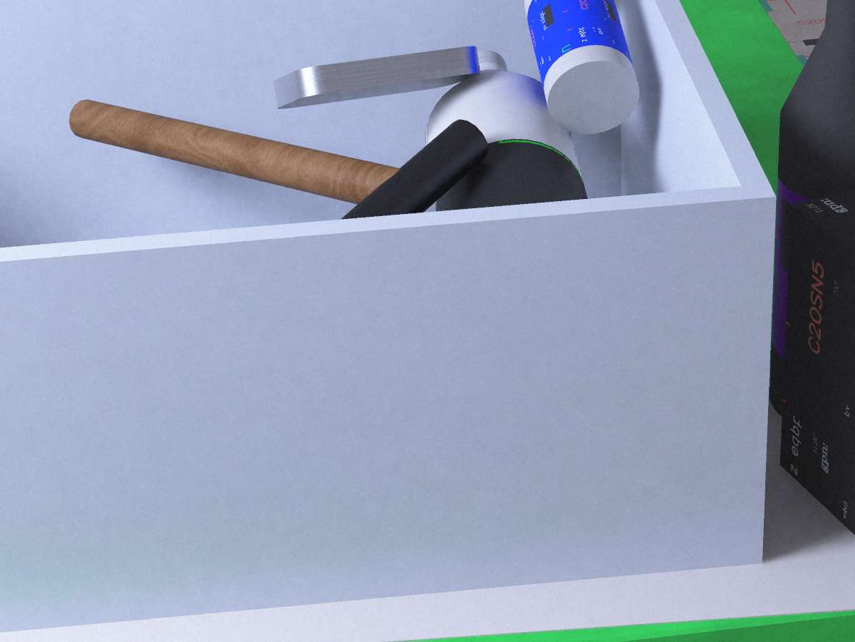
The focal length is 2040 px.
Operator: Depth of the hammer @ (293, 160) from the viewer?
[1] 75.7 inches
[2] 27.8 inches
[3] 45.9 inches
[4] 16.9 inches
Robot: 3
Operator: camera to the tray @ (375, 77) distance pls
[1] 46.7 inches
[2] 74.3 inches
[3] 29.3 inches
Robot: 1
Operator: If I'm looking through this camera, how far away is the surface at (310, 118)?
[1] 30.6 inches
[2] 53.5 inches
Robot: 2
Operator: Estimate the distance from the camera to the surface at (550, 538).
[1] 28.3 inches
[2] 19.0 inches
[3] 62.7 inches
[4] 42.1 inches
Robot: 4
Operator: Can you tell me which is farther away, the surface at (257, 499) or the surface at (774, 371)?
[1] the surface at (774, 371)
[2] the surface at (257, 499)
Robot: 1
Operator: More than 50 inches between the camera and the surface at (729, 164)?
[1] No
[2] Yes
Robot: 1
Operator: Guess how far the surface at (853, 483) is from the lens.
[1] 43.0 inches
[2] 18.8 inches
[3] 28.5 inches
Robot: 1
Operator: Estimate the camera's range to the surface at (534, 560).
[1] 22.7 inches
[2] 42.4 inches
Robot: 2
